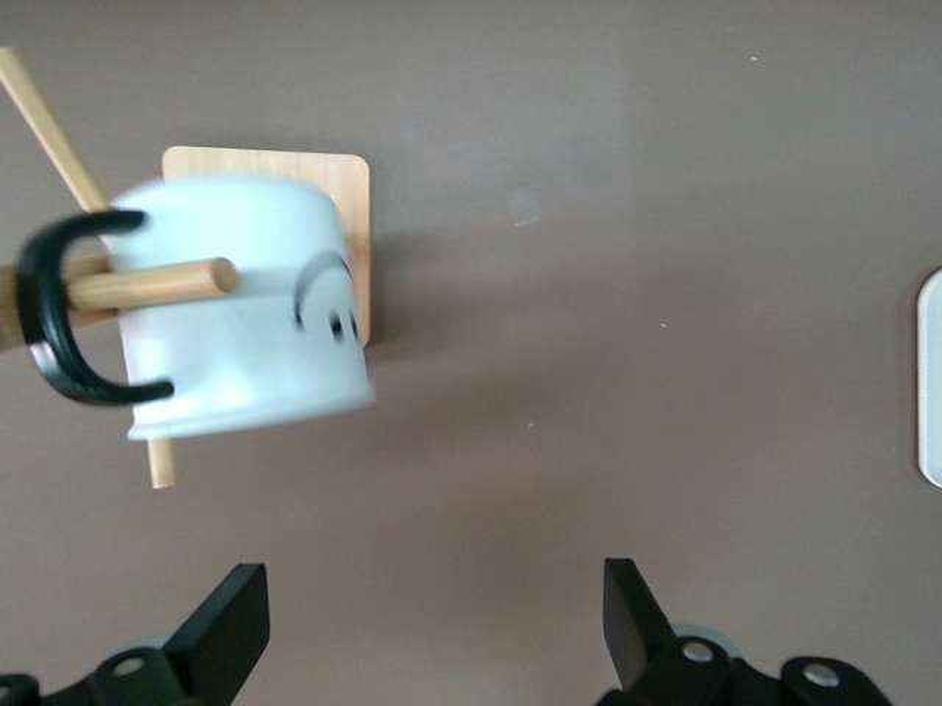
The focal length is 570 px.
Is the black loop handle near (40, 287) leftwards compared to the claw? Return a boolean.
True
